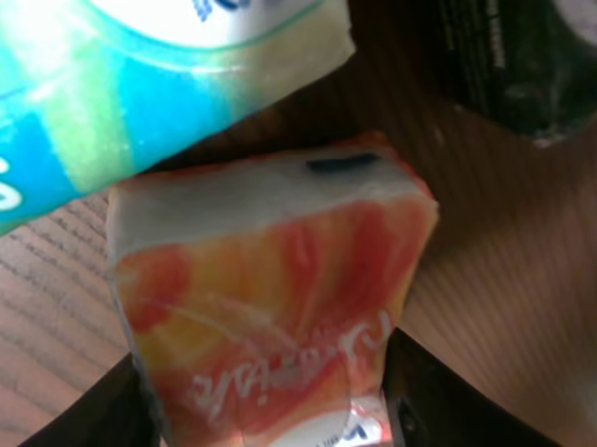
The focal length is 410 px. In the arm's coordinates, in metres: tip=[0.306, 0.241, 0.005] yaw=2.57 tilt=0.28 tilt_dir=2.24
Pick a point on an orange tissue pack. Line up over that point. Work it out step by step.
Orange tissue pack: at (268, 243)
Spot straight below the gripper: (261, 369)
Gap right in the image ≈ -0.002 m
Gap up in the image ≈ 0.044 m
Image right, in the arm's axes = (cos(yaw), sin(yaw)) = (cos(2.57), sin(2.57)) = (-0.841, 0.541)
Image up, in the arm's axes = (-sin(yaw), cos(yaw)) = (-0.541, -0.841)
Move = gap right * image right + gap up * image up = -0.002 * (-0.841, 0.541) + 0.044 * (-0.541, -0.841) = (-0.022, -0.038) m
New position = tip + move = (0.306, 0.241) + (-0.022, -0.038) = (0.284, 0.203) m
Length of the move = sqrt((-0.022)^2 + (-0.038)^2) = 0.044 m
Lined up before moving (within 0.02 m)? 0.044 >= 0.02, so no
